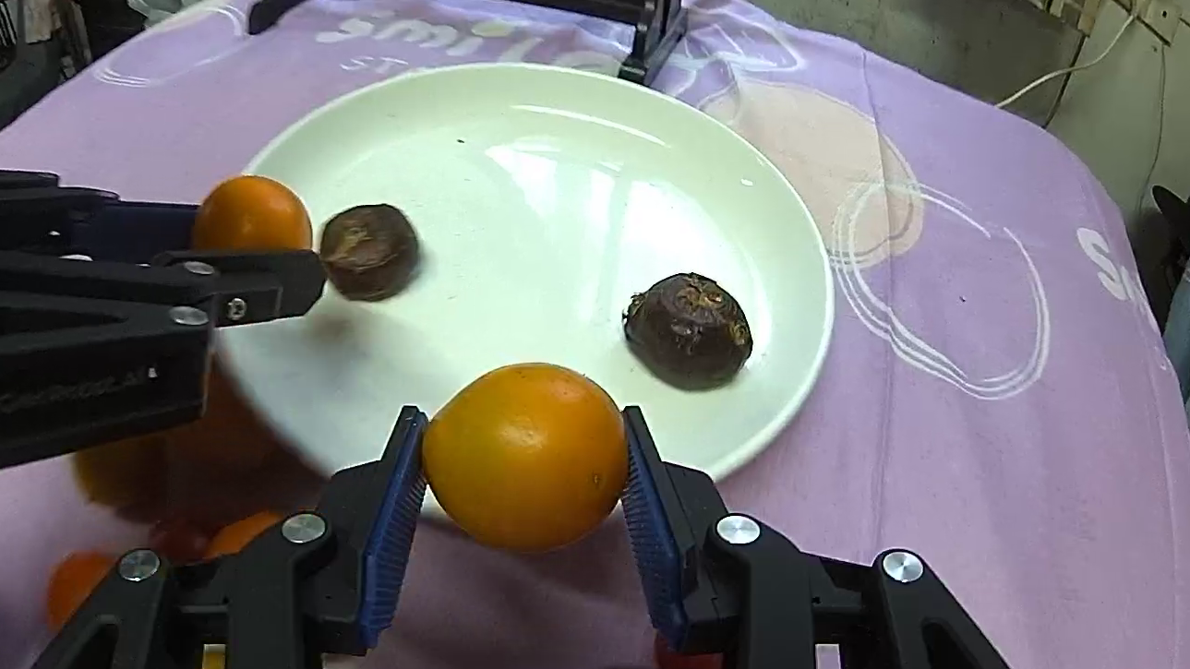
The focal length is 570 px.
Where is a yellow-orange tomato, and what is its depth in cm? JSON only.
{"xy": [527, 450], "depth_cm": 9.3}
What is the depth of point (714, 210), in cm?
26.0
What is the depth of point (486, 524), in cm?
9.4
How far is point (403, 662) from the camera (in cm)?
13.8
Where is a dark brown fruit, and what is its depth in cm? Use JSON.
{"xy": [686, 330], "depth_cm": 18.9}
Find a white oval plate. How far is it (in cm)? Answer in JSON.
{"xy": [553, 193], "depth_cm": 27.2}
